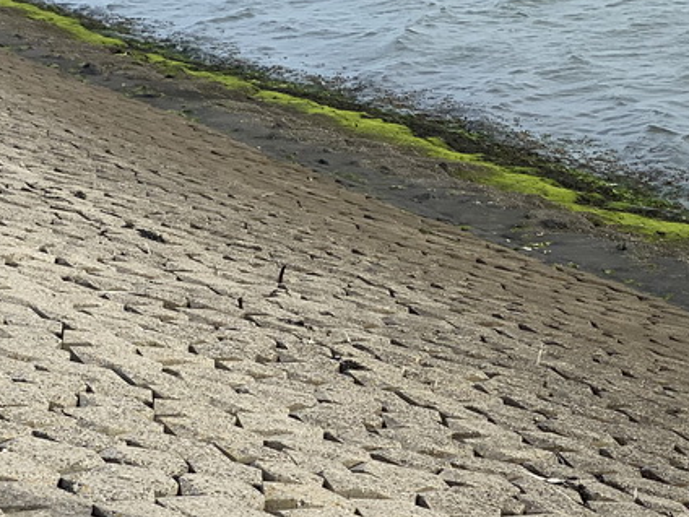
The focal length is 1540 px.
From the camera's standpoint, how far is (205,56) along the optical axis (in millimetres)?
20935

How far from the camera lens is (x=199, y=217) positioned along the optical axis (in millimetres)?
10939

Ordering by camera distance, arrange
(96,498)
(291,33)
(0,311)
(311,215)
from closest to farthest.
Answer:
(96,498), (0,311), (311,215), (291,33)

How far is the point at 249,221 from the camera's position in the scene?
11.1m

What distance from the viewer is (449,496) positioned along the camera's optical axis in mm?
6283

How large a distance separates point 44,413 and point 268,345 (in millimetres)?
1918

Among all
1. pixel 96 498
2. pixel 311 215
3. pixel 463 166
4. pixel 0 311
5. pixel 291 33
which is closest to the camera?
pixel 96 498

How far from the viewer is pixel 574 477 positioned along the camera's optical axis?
6.82 meters

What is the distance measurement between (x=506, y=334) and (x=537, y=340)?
19cm

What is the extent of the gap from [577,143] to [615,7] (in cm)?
767

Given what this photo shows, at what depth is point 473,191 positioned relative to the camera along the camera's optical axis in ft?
46.3

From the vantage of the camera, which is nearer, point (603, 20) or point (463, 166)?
point (463, 166)

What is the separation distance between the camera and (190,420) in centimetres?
660

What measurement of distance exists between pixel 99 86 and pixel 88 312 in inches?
394

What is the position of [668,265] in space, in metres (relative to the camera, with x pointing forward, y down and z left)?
(12.07, 0.06, -2.53)

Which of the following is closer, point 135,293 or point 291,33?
point 135,293

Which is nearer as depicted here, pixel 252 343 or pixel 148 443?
pixel 148 443

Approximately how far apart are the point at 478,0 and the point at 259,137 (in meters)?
9.48

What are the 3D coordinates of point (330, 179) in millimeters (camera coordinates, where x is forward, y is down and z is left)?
(14053, -709, 126)

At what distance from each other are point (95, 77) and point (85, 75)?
12 centimetres

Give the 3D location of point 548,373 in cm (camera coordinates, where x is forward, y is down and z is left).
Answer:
(850, 63, -113)

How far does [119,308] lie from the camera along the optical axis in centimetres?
819

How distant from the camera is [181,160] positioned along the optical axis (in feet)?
43.5
